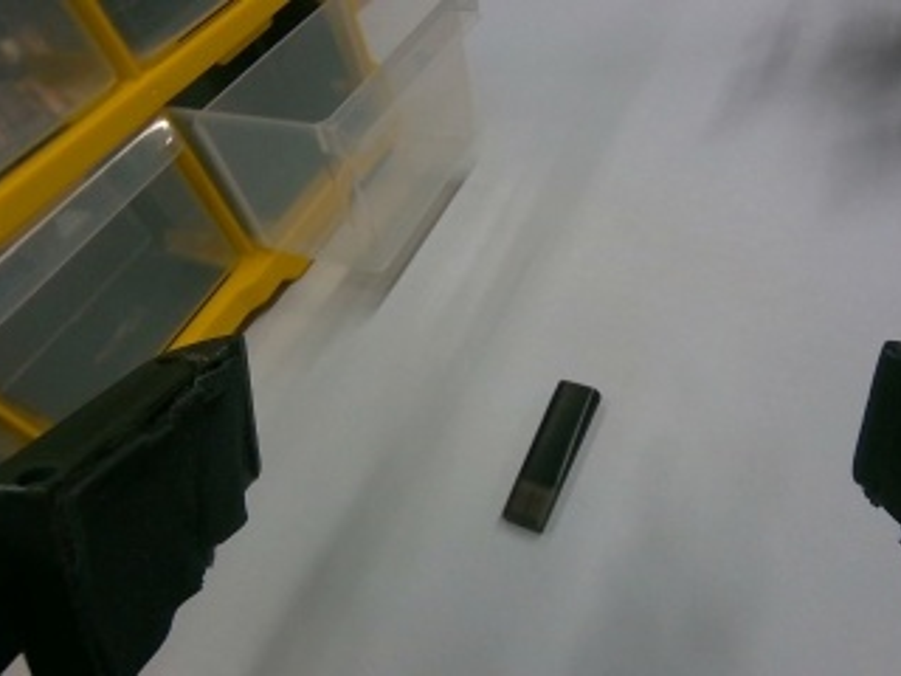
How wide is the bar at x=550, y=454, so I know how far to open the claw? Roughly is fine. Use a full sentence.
Side to side, the width of the bar at x=550, y=454 is about 0.02 m.

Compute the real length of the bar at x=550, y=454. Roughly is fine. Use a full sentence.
At its longest, the bar at x=550, y=454 measures roughly 0.06 m.

